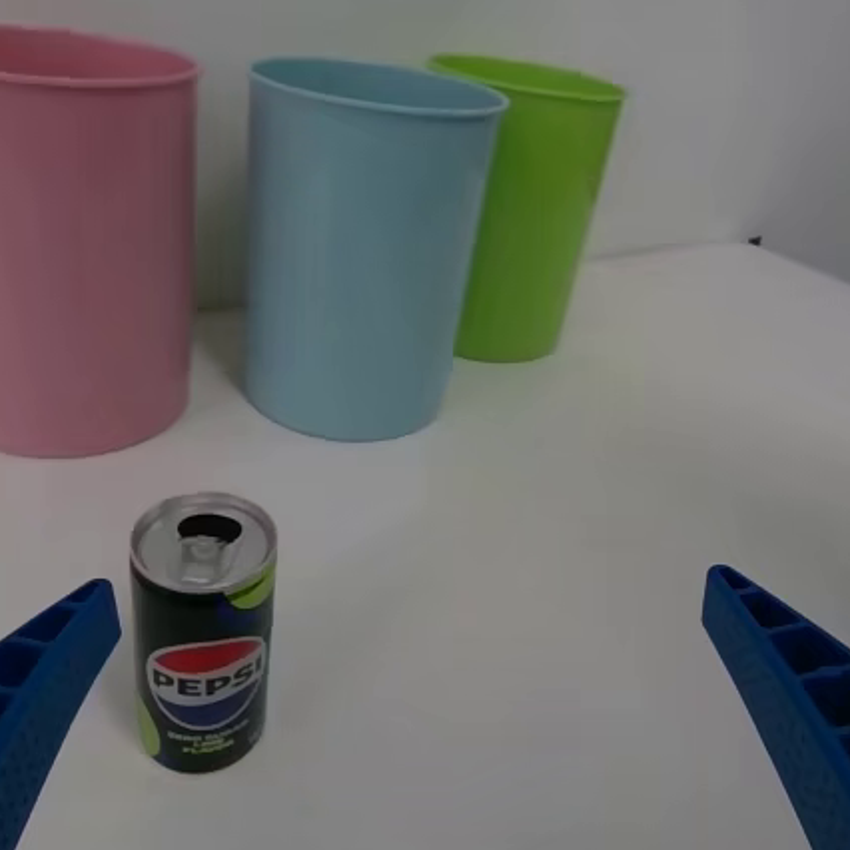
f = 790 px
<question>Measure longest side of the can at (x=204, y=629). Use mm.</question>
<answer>About 112 millimeters, I think.</answer>
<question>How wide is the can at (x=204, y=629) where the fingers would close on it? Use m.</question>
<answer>0.049 meters</answer>
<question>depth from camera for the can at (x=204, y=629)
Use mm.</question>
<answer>That's 273 millimeters.</answer>
